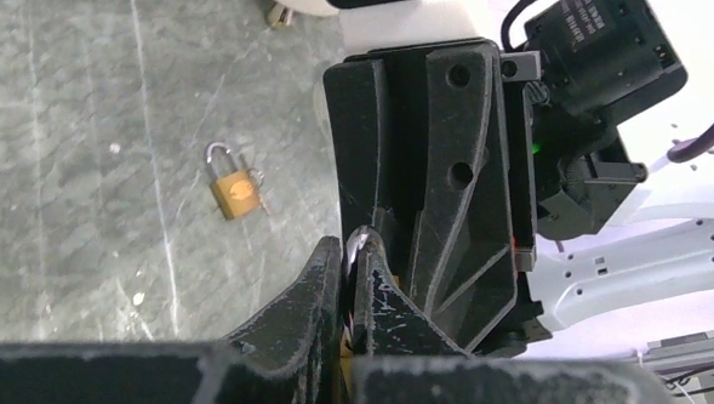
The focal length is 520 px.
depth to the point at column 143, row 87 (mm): 367
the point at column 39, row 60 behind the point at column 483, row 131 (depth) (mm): 135
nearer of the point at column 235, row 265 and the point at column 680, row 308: point at column 235, row 265
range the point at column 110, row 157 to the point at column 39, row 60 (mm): 67
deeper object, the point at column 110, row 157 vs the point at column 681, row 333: point at column 681, row 333
